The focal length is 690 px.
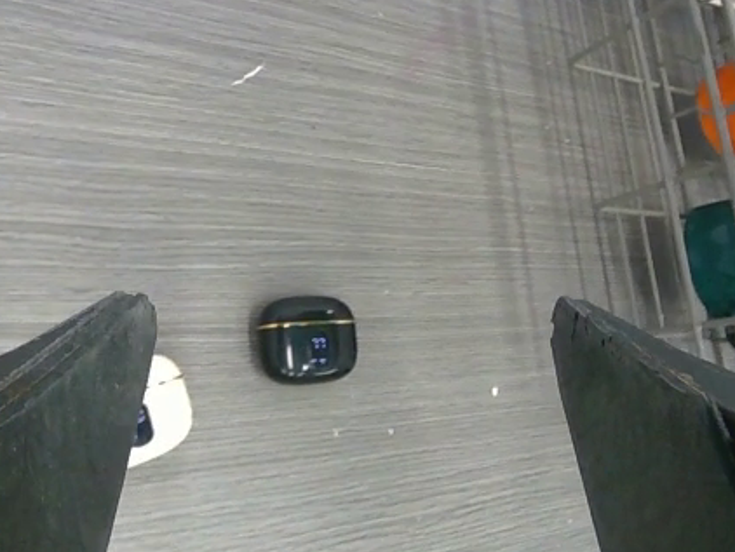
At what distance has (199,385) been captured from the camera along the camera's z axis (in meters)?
0.332

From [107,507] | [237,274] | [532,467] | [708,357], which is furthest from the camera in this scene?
[708,357]

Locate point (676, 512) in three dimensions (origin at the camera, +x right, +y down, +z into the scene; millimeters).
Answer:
(42, 32, 95)

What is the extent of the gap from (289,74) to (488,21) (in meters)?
0.182

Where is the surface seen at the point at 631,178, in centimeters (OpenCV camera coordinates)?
(21.2, -7.8, 54.3)

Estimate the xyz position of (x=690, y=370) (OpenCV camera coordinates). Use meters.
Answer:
(0.048, 0.014, 0.101)

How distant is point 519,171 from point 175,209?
0.814ft

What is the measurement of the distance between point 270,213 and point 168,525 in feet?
0.527

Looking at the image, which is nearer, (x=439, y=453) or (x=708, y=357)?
(x=439, y=453)

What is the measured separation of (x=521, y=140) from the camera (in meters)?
0.485

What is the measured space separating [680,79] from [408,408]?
0.423 meters

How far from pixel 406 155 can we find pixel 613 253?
7.52 inches

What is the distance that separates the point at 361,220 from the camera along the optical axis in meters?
0.400

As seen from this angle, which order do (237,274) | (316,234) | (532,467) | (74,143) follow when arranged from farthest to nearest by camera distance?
(532,467), (316,234), (237,274), (74,143)

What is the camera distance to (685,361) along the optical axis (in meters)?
0.105

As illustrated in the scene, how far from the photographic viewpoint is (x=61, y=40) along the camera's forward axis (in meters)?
0.329

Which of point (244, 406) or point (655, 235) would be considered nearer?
point (244, 406)

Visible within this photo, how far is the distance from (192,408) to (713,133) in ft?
1.501

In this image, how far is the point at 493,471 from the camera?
414 millimetres

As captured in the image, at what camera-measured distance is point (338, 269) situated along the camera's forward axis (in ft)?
1.264

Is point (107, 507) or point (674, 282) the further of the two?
point (674, 282)

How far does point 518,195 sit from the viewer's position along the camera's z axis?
47.2 centimetres

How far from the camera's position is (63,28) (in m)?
0.330
